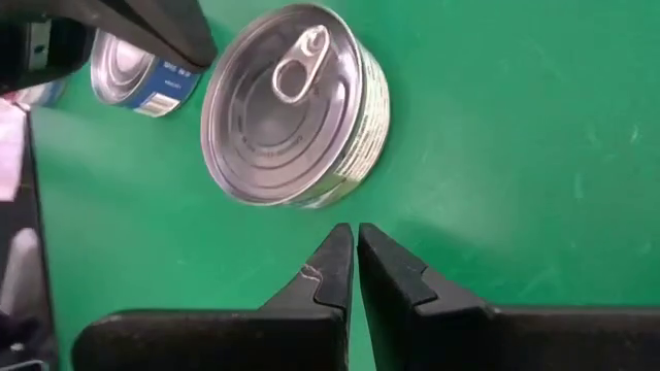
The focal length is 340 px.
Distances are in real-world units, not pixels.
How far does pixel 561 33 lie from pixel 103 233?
0.309 metres

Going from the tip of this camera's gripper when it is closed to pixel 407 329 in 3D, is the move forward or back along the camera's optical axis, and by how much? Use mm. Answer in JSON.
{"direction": "back", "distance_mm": 46}

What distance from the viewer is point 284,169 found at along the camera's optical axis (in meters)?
0.131

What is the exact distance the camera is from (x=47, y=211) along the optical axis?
32.1cm

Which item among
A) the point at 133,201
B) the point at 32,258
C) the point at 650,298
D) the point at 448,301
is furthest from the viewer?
the point at 32,258

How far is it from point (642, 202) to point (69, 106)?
0.428m

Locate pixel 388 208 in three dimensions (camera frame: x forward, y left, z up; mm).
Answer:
(141, -25, -11)

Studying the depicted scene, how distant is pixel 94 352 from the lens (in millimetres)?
34

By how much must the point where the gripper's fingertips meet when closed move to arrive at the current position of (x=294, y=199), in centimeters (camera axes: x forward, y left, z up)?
(1.8, 2.3, 1.2)

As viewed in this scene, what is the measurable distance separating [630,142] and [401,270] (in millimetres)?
88

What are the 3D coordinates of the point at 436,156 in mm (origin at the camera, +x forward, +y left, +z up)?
(133, -43, 11)

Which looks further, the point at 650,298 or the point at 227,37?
the point at 227,37

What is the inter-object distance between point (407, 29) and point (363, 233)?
101 millimetres

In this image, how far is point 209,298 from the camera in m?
0.189

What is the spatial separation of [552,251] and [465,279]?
29 mm

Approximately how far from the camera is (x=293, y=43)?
0.457ft

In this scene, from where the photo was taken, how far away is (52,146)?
0.339 meters

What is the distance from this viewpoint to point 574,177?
108 mm

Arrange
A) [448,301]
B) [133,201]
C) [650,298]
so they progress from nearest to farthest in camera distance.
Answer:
[448,301] → [650,298] → [133,201]

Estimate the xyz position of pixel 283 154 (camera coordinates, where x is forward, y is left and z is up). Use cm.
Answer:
(13.3, 1.8, 1.1)

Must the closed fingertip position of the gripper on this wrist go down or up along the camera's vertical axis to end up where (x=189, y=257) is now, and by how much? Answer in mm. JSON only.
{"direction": "down", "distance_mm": 27}

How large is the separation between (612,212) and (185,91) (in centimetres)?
22.3

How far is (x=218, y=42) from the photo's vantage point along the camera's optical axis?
21.8cm

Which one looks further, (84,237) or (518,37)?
(84,237)

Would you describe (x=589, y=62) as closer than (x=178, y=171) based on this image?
Yes

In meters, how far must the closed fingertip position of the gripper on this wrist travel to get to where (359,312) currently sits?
0.048

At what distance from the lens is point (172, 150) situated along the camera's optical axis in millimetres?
227
